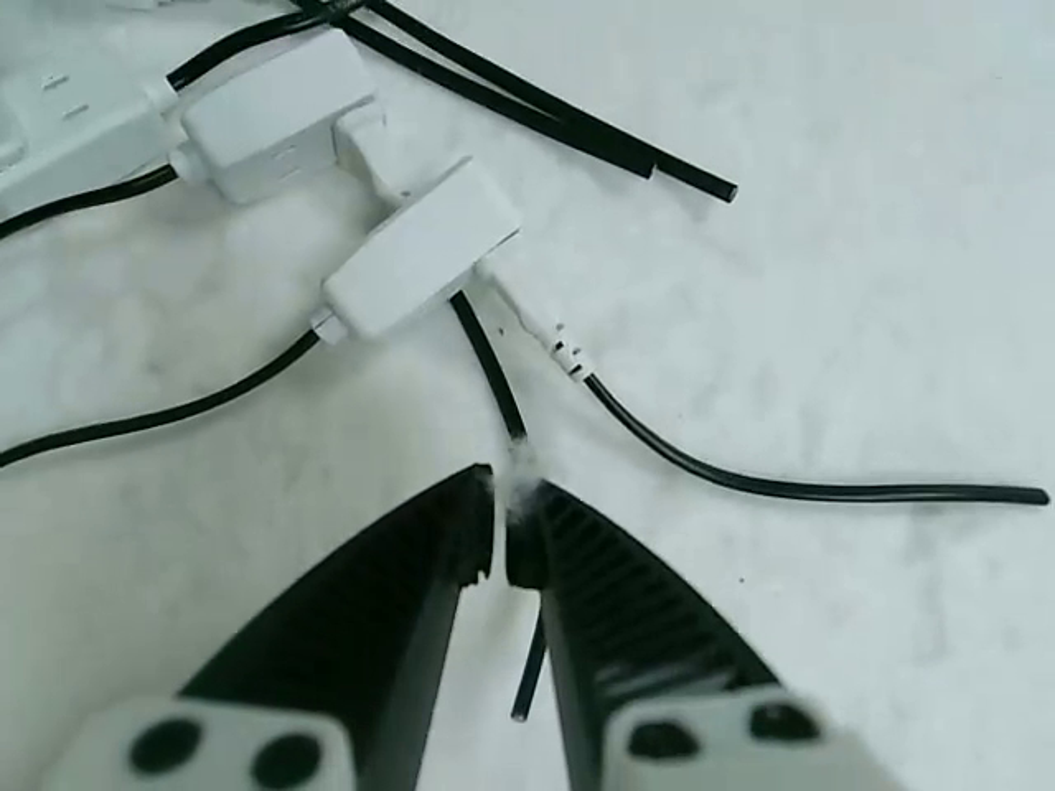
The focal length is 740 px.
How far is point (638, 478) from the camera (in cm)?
19.3
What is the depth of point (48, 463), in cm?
18.8
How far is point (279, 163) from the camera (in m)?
0.197
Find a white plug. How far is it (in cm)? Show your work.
Location: (83, 124)
Opposite edges: (57, 57), (97, 186)
Apparent size = √((97 - 57)² + (186 - 57)²) = 135 px
Real size ≈ 3.5 cm
Distance from the camera = focal length · real size / apparent size = 740 · 3.5 / 135 = 19.2 cm
